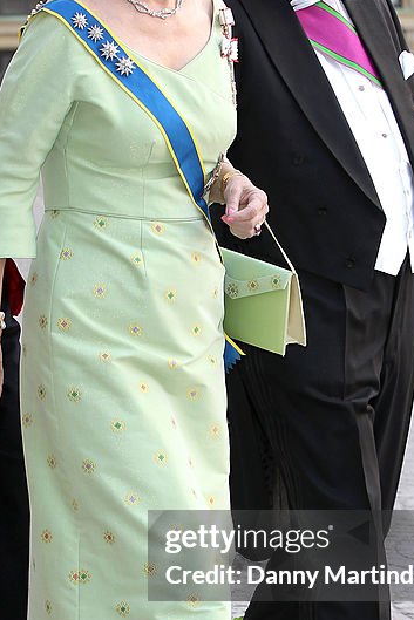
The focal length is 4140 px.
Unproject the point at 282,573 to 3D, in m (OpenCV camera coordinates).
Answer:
(0.14, 0.50, 7.90)

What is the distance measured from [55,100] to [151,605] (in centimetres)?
83

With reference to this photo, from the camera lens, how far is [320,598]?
7.60 metres

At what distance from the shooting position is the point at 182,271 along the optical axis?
6845mm

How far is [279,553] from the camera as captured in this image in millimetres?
7839

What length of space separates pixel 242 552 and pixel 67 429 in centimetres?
142

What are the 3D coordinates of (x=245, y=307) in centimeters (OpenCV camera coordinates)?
(7, 0, 718)

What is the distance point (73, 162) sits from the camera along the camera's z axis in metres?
6.82

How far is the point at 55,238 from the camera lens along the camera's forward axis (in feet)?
22.5

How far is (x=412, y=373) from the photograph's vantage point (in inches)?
316

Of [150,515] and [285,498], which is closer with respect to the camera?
[150,515]

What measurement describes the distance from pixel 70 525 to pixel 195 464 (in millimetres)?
236

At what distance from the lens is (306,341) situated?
7.56m

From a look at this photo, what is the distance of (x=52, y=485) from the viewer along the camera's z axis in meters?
6.82

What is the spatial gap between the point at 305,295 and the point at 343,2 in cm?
62

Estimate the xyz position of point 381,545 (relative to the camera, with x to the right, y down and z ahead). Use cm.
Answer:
(32, 43, 759)

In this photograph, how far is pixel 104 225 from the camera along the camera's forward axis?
6.78 meters

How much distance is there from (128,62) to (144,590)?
86 cm

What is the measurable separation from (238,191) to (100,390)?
0.43m
